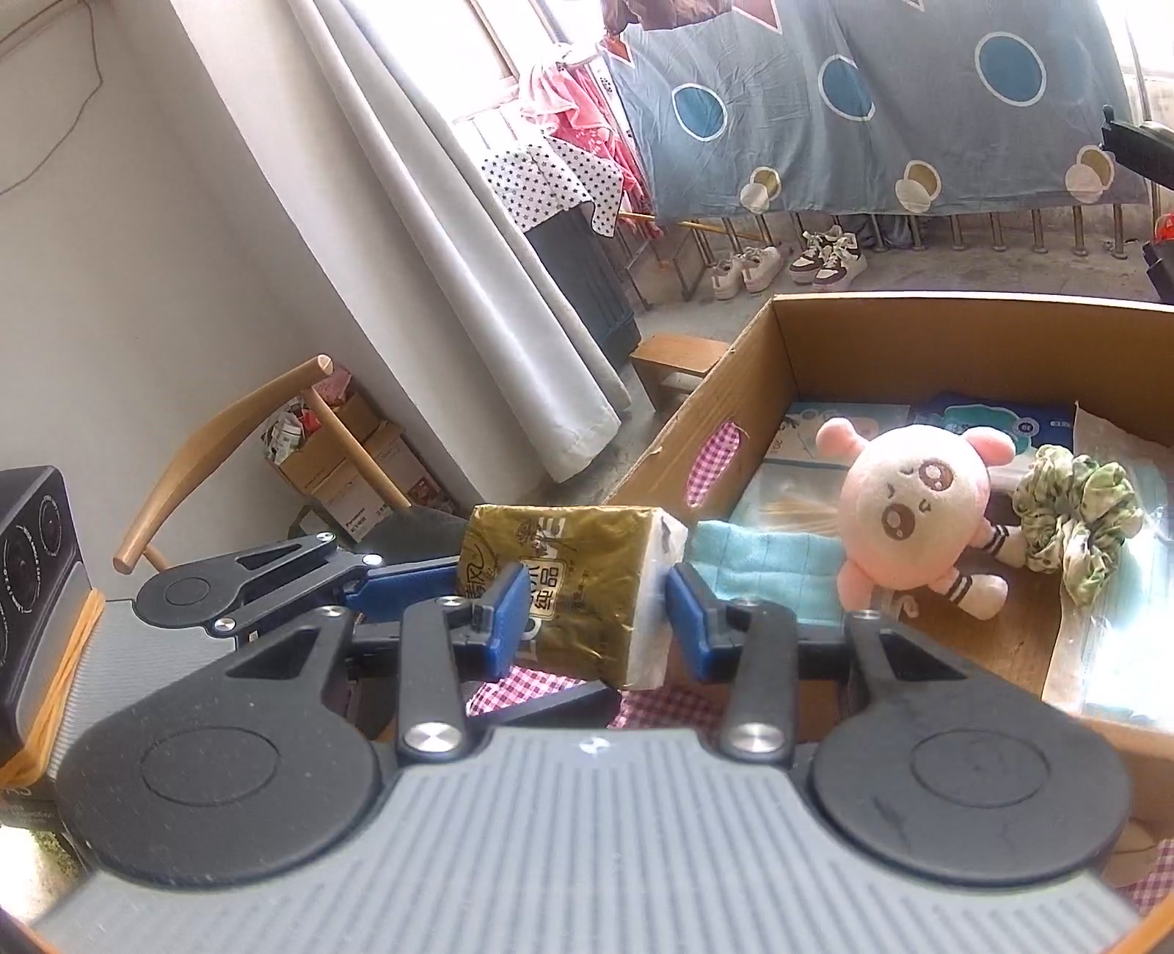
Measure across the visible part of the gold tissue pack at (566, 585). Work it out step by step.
Physical span ≈ 4.5 cm
Edge pixels: (553, 672), (579, 506)
Span in the image = √((579 − 553)² + (672 − 506)²) = 168 px
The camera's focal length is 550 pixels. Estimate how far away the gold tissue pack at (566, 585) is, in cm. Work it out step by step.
Depth = focal length × physical span / span in the image = 550 × 4.5 / 168 = 14.7 cm
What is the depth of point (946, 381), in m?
0.361
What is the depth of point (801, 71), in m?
1.343
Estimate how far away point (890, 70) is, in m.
1.158
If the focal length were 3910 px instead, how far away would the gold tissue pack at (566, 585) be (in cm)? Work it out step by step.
Depth = focal length × physical span / span in the image = 3910 × 4.5 / 168 = 104.7 cm
